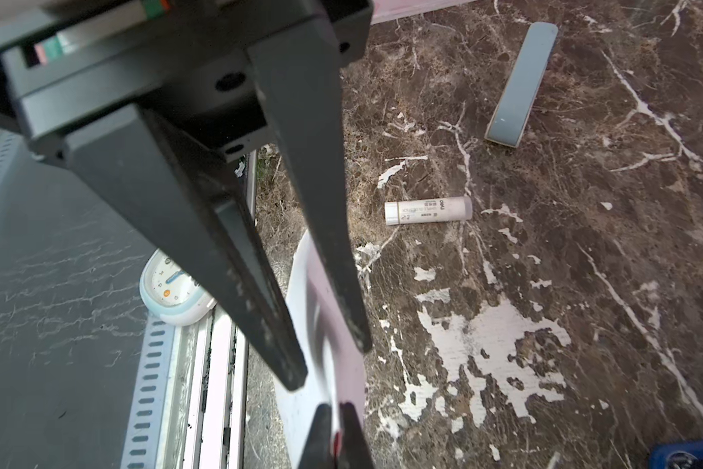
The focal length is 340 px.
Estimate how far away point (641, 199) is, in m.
0.372
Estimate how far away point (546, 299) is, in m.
0.346
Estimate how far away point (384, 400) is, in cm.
33.3
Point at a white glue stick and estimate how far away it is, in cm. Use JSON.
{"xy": [453, 208], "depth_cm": 38.3}
